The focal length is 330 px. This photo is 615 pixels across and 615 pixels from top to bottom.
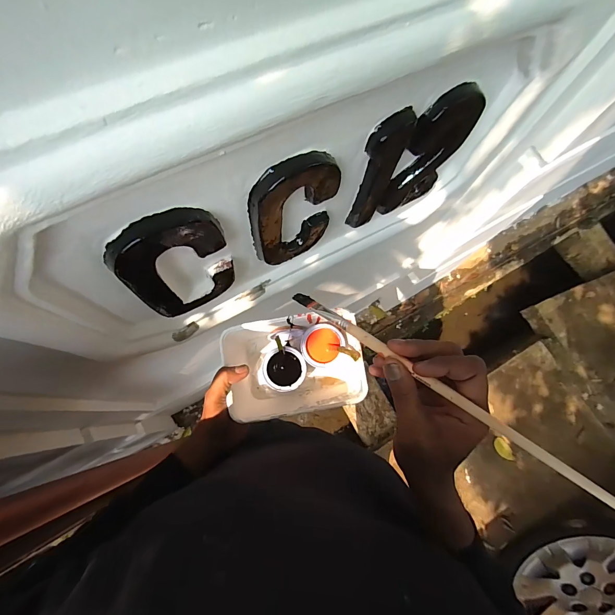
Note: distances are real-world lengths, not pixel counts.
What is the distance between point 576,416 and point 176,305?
1.616 m

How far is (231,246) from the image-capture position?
41.1 centimetres

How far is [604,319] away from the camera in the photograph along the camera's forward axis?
1.488m

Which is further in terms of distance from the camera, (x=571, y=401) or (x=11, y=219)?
(x=571, y=401)

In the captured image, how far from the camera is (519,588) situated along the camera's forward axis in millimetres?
1037

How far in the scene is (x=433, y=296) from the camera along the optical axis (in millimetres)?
1546

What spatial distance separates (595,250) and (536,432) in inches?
40.32

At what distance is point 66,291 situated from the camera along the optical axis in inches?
12.66

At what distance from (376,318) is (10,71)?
1.401 metres

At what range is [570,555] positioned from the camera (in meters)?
1.054

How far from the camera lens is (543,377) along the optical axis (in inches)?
54.11

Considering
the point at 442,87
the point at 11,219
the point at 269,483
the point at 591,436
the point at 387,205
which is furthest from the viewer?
the point at 591,436

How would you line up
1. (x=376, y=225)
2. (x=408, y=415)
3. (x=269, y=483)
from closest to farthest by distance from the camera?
(x=408, y=415) < (x=269, y=483) < (x=376, y=225)

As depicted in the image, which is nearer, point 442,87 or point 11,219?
point 11,219

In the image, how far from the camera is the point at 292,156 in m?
0.322

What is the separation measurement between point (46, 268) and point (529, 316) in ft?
5.856

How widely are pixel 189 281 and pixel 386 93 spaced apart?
304mm

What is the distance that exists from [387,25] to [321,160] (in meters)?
0.125

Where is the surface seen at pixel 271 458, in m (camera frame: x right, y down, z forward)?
(-0.035, 0.148, 0.323)

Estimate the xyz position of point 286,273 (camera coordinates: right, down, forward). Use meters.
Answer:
(-0.034, -0.057, 0.552)

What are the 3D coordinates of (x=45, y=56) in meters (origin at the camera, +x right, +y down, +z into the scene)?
(-0.132, -0.127, 0.167)

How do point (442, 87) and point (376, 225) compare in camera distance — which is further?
point (376, 225)

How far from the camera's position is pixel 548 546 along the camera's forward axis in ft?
3.669
